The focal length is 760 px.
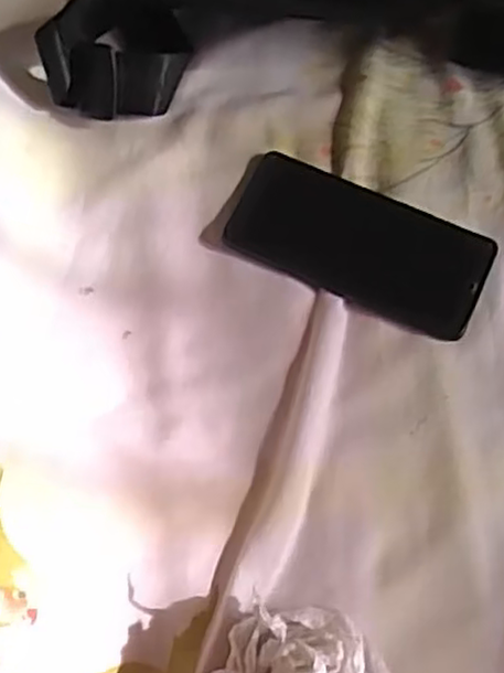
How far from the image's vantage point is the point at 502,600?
0.405m

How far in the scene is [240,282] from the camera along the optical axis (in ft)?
1.584

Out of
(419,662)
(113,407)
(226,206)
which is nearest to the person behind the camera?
(419,662)

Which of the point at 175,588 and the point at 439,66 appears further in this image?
the point at 439,66

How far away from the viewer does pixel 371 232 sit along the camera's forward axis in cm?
48.6

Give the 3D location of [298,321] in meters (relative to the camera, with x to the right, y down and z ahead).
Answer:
(0.029, -0.009, 0.468)

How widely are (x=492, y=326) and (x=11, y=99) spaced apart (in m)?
0.341

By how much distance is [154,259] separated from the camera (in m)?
0.489

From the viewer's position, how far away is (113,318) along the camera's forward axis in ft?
1.550

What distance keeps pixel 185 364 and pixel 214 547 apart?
0.111 metres

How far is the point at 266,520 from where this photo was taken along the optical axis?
1.375 feet

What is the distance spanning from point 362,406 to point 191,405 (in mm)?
101

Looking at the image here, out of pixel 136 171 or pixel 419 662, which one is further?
pixel 136 171

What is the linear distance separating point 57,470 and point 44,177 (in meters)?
0.191

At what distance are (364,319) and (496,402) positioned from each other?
0.310ft

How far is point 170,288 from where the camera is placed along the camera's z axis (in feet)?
1.586

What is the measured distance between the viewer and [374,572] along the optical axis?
1.364 ft

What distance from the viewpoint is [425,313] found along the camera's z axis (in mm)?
468

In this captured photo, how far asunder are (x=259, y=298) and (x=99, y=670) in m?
0.230

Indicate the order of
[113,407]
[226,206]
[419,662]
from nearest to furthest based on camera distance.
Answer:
[419,662] → [113,407] → [226,206]

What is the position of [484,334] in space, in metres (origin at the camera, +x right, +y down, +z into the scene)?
(0.144, -0.001, 0.463)

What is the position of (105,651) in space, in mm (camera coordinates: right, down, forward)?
(-75, 160, 384)

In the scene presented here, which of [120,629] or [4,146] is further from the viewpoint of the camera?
[4,146]
